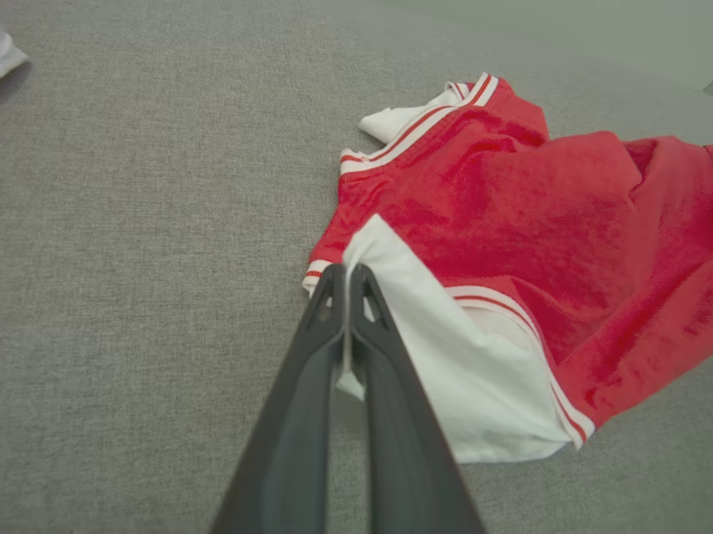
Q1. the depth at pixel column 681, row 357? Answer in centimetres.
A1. Approximately 18.5 cm

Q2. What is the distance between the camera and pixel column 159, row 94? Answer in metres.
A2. Approximately 0.197 m

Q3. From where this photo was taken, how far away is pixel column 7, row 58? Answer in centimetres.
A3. Approximately 16.4 cm

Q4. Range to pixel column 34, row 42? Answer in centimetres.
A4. Approximately 19.2 cm

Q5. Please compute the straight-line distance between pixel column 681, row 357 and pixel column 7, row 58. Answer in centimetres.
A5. Approximately 37.5 cm

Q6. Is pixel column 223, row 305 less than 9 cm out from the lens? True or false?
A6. False

